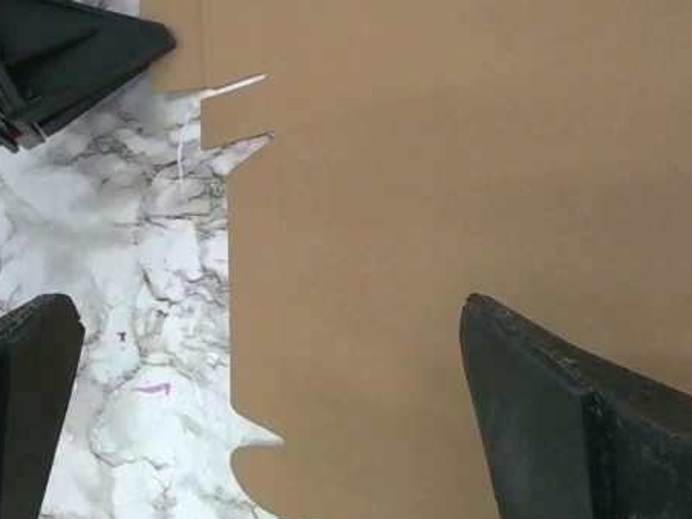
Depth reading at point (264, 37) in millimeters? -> Roughly 299 millimetres from the viewpoint.
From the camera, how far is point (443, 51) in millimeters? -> 254 millimetres from the camera.
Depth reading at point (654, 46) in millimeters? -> Depth: 217 millimetres.
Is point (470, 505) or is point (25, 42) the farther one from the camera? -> Point (25, 42) is further away.
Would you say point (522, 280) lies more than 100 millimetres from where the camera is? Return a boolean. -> true
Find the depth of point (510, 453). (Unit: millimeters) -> 120 millimetres or so.
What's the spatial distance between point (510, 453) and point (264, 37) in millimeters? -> That's roughly 235 millimetres.
